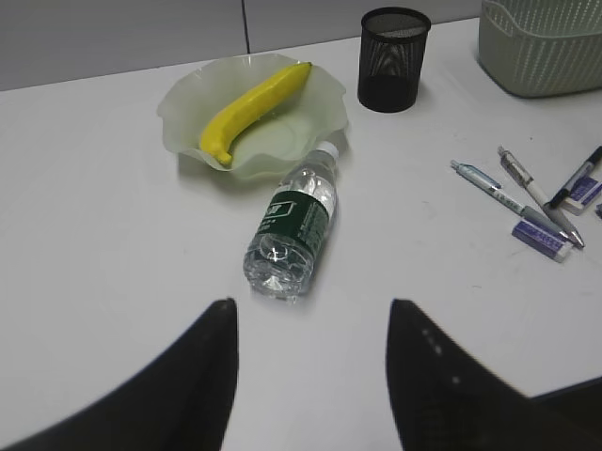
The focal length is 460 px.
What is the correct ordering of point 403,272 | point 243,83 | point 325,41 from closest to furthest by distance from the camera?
point 403,272
point 243,83
point 325,41

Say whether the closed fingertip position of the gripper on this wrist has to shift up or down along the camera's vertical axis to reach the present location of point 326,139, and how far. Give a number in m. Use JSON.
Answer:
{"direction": "up", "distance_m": 0.109}

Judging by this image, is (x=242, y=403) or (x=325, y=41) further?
(x=325, y=41)

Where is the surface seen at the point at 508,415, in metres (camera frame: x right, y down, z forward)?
(0.031, 0.031, 0.069)

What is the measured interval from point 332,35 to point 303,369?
53.7cm

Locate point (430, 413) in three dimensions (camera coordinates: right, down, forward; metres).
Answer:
(0.024, 0.037, 0.085)

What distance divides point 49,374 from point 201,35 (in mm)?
490

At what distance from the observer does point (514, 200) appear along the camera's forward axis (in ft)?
1.547

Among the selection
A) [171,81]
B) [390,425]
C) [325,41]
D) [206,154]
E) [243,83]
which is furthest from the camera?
[325,41]

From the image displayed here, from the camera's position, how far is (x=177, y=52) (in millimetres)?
680

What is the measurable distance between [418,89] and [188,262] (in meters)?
0.386

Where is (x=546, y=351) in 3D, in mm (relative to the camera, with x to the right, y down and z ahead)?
(195, 114, 372)

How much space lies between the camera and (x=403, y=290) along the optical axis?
41.3 centimetres

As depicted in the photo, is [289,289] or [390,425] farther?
[289,289]

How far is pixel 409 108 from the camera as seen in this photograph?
59.8 cm

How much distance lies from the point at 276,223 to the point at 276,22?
41.0cm

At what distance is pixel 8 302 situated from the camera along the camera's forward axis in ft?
1.375

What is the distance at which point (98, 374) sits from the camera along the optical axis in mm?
371

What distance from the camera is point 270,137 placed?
1.846 feet

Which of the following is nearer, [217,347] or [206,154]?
[217,347]

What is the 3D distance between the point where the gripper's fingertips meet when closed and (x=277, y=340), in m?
0.276

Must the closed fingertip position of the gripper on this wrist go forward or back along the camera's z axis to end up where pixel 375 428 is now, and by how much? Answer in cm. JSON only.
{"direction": "forward", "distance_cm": 21.7}

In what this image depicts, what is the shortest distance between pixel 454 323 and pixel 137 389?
1.169 feet

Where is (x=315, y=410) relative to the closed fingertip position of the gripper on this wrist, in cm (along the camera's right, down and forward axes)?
(0.8, 11.5, 22.7)

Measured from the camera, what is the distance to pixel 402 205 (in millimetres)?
483

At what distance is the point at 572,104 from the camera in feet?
1.934

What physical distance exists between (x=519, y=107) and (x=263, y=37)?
37.4 centimetres
